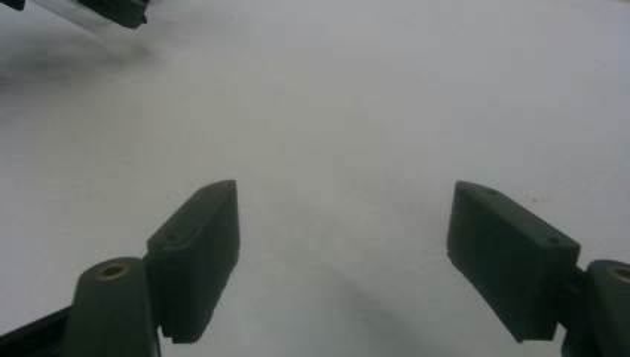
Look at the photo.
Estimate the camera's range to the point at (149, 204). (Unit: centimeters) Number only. 17.7
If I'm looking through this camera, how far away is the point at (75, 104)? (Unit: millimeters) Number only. 228
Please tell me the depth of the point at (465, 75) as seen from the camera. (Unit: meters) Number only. 0.238
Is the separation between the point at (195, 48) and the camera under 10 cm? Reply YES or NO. NO
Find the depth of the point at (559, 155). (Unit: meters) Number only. 0.192
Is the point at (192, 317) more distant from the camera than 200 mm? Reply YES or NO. NO
